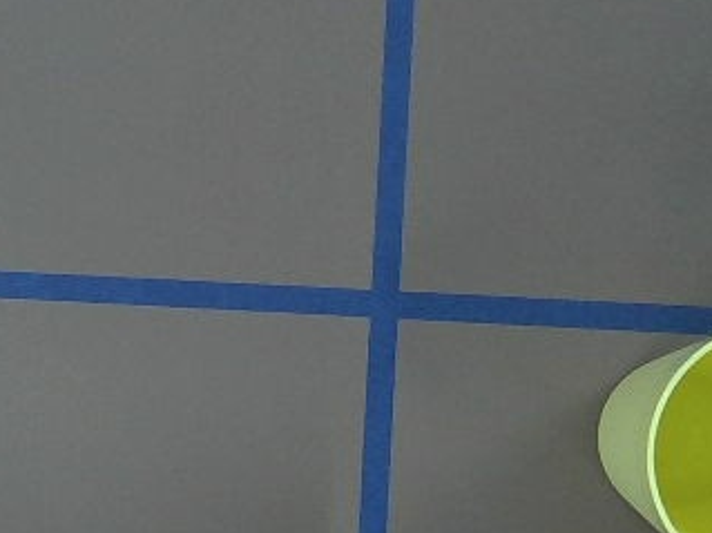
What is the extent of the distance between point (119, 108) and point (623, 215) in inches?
7.27

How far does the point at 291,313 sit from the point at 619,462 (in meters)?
0.121

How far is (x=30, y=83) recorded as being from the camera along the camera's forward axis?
0.375 m

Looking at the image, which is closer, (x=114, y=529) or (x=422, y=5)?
(x=114, y=529)

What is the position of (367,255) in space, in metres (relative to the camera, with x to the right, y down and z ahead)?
(0.004, -0.004, 0.378)

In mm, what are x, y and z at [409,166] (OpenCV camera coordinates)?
(19, -36, 382)

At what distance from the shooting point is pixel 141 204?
1.228 feet

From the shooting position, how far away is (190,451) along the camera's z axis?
368mm

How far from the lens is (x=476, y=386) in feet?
1.236

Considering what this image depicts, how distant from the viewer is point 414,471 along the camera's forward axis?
373 millimetres

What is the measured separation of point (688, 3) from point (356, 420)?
18.9 centimetres

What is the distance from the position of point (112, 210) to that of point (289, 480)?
117 millimetres

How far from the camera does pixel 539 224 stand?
1.258 feet

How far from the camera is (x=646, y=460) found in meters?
0.312

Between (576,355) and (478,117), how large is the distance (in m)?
0.092

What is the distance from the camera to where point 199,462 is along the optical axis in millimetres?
367

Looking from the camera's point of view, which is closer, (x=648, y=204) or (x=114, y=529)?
(x=114, y=529)

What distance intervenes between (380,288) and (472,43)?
0.094 metres

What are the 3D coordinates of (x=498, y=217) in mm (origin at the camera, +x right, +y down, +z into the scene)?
(50, -17, 383)

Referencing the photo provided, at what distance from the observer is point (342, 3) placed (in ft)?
1.265
